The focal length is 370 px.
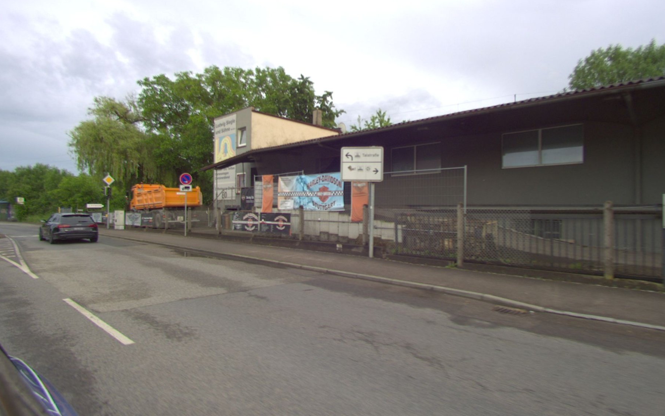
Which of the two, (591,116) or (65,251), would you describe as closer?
(591,116)

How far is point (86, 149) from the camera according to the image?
3145 centimetres

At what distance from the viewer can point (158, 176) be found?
39.2 metres

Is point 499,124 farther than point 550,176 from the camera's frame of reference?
Yes

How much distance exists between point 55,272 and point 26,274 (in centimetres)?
57

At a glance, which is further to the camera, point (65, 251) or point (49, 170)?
point (49, 170)

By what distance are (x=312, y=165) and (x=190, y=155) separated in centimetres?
1771

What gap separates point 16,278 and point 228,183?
18834 millimetres

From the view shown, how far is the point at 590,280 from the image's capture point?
7.32m

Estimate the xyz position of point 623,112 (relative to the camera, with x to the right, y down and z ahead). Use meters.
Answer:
(8.84, -2.82, 11.07)

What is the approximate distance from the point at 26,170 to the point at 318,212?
64.3 metres

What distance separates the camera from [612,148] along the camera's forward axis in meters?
11.2

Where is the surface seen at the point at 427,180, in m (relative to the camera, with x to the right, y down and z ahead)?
(4.07, -1.14, 15.66)

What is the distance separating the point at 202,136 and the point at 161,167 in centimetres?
509

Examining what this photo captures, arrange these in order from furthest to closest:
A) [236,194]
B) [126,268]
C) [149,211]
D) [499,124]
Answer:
[149,211] → [236,194] → [499,124] → [126,268]

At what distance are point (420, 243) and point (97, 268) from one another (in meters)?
9.03

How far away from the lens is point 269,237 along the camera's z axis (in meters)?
16.7

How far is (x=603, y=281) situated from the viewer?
23.4ft

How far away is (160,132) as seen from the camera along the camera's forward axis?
3859 centimetres

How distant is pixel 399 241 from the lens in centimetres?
1172

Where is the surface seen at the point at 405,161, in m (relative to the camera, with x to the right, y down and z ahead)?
(3.30, -2.02, 16.51)

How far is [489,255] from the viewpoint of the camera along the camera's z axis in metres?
8.94

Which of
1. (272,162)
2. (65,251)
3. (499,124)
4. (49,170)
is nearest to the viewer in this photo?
(499,124)
